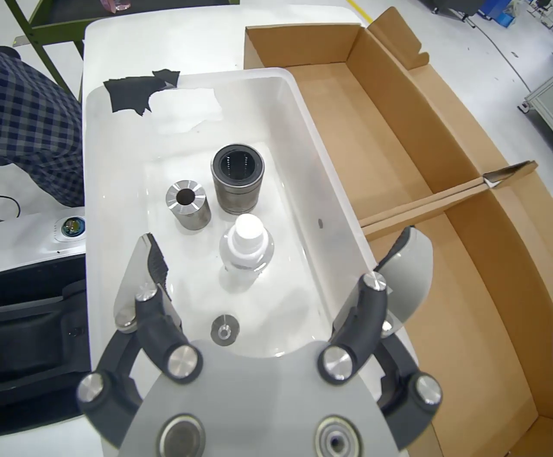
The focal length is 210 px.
Q: Could you estimate how far the bin at x=319, y=186 is from the camera? Reply in plain English.
A: Maybe 7.7 inches.
Q: How far back from the lens is the small disc at x=224, y=330? Reply in plain English.
A: It's 6.7 inches away.
Q: The spot at pixel x=285, y=49 — depth? Reply in plain English.
A: I'd estimate 12.9 inches.
Q: Looking at this photo, what's the depth of the spot at pixel x=93, y=51? Reply in plain English.
A: Approximately 12.9 inches.
Q: Does the bearing at x=237, y=173 lie beyond 6 inches of the camera?
A: Yes
Q: How far into the scene is the bushing at x=188, y=203, counting from the camera? Reply in plain English.
A: The depth is 8.4 inches.
